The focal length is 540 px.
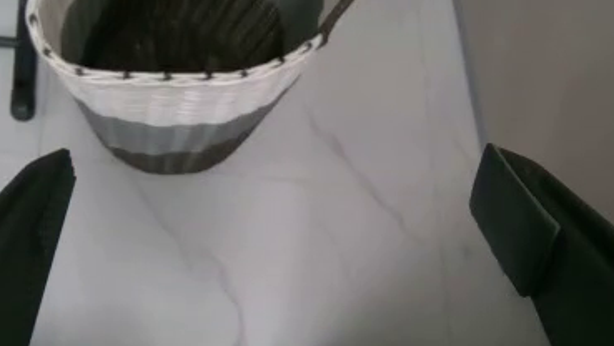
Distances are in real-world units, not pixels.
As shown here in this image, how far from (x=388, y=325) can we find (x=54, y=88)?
29.98 inches

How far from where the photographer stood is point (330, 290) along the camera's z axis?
1.027m

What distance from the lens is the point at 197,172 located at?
38.16 inches

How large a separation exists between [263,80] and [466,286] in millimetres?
769

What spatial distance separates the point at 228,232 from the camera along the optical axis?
0.971 metres

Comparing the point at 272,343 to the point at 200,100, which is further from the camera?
the point at 272,343

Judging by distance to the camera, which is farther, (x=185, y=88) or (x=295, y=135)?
(x=295, y=135)

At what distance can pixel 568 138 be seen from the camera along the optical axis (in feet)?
3.695

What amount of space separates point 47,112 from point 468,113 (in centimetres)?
91.4

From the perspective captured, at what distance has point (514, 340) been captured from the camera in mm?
1174

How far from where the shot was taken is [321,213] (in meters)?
1.064

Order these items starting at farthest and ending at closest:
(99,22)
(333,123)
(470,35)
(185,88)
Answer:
(470,35), (333,123), (99,22), (185,88)

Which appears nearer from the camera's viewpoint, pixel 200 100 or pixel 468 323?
pixel 200 100

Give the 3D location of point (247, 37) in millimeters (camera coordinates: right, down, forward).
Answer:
(-113, -251, 996)

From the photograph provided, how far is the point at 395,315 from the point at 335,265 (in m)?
0.155

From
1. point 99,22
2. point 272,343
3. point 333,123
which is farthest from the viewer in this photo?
point 333,123

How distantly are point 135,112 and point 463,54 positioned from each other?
958 mm

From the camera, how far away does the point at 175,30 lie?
1002 millimetres

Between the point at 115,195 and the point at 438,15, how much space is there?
2.930 ft

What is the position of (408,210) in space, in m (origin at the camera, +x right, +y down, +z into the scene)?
(0.206, 0.078, 1.152)

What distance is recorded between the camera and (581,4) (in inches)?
44.48

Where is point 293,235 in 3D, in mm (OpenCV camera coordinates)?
(-28, 119, 1026)

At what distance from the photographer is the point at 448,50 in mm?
1331
